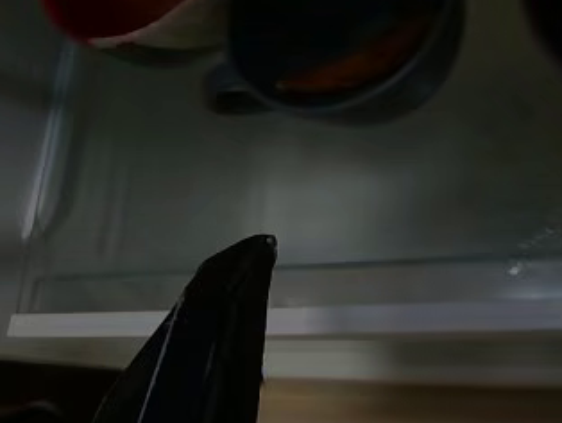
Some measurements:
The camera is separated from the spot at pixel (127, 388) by 0.080 meters.
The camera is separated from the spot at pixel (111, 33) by 0.360 meters.
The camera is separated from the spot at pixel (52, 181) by 0.424 meters.
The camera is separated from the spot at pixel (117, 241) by 0.419 meters.
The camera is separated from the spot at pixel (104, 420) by 0.078 meters.
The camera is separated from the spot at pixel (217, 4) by 0.319 meters.
